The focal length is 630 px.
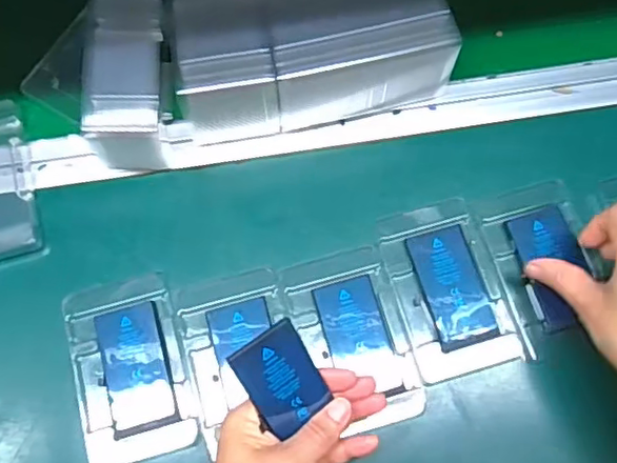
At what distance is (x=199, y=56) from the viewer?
0.453m

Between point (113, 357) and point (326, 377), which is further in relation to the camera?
point (113, 357)

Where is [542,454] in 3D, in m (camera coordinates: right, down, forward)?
(0.164, 0.156, 0.441)

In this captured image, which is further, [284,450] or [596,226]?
[596,226]

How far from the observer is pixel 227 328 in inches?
18.00

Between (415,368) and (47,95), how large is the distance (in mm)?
371

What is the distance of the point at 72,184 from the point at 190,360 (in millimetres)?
174

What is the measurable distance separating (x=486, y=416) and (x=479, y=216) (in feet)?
0.484

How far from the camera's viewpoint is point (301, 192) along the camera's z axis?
1.617 feet

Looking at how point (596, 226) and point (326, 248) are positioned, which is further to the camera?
point (326, 248)

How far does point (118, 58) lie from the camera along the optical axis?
44.0cm

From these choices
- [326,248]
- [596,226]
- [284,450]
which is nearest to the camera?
[284,450]

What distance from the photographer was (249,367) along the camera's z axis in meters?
0.369

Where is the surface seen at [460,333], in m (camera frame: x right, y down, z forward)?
(0.110, 0.074, 0.455)

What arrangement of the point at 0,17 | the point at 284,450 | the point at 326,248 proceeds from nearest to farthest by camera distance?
the point at 284,450 < the point at 326,248 < the point at 0,17

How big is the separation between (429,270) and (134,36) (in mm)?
273

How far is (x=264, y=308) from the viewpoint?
46.3cm

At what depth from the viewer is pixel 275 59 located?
0.456 m

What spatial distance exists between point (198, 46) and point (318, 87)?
0.332ft

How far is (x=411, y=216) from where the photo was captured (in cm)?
48.2

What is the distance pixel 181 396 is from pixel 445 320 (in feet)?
0.647

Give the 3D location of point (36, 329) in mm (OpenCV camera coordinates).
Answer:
(-200, 72, 462)

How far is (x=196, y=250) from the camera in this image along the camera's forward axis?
0.479 meters
